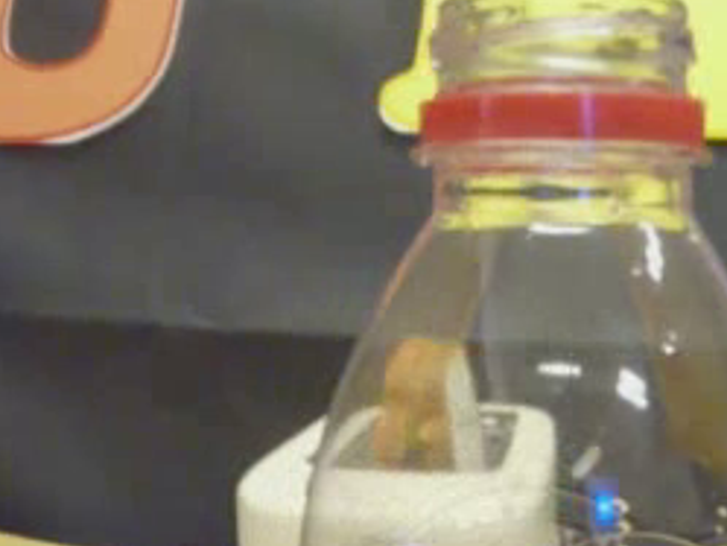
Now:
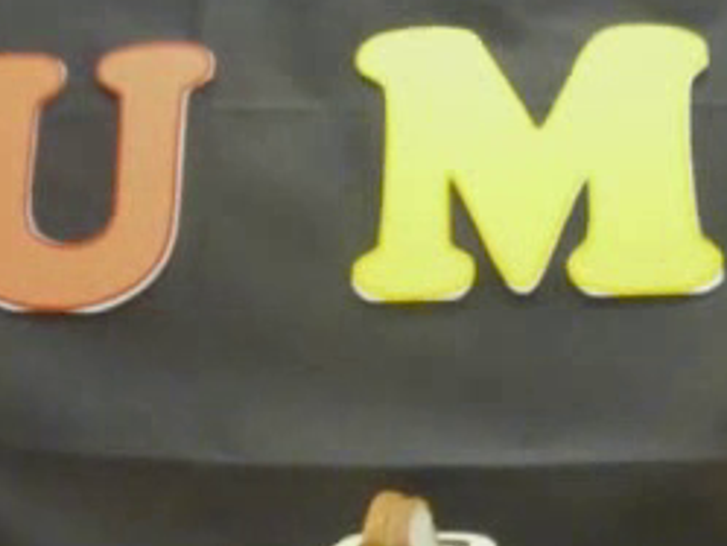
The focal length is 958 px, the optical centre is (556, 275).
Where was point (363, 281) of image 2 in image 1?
[392, 108]
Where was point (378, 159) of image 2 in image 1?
out of view
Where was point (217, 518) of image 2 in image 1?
[193, 395]
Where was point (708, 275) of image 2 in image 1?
out of view
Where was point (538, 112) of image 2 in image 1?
out of view
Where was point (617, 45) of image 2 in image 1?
out of view
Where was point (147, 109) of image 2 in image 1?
out of view
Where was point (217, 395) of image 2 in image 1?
[201, 246]
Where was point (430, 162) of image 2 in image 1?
out of view
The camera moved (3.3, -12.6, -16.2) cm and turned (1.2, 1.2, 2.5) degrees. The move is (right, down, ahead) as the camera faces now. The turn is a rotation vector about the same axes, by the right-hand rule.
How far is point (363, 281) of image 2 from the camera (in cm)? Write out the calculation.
Match in image 1: (392, 108)
Lens distortion: too large to triangulate
Estimated depth ~ 86.0 cm
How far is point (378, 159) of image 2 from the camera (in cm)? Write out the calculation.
Match in image 1: out of view, so can't triangulate
Estimated depth ~ 87.3 cm
